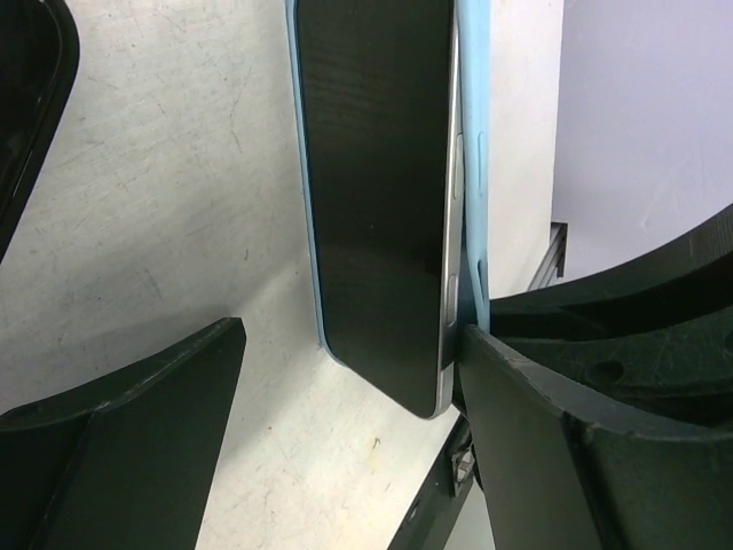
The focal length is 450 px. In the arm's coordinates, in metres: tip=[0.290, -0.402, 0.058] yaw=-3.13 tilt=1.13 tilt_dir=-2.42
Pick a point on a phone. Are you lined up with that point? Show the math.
Phone: pixel (375, 63)
Where the gripper would land if it went straight down: (259, 309)
Gap right in the image ≈ 0.009 m
Gap up in the image ≈ 0.083 m
Image right, in the arm's axes = (cos(yaw), sin(yaw)) = (cos(-3.13), sin(-3.13)) = (-1.000, -0.012)
Image up, in the arm's axes = (-sin(yaw), cos(yaw)) = (0.012, -1.000)
Move = gap right * image right + gap up * image up = 0.009 * (-1.000, -0.012) + 0.083 * (0.012, -1.000) = (-0.008, -0.083) m
New position = tip + move = (0.290, -0.402) + (-0.008, -0.083) = (0.282, -0.485) m
Distance to move = sqrt((-0.008)^2 + (-0.083)^2) = 0.083 m
Lined up (within 0.02 m)? 0.083 >= 0.02, so no
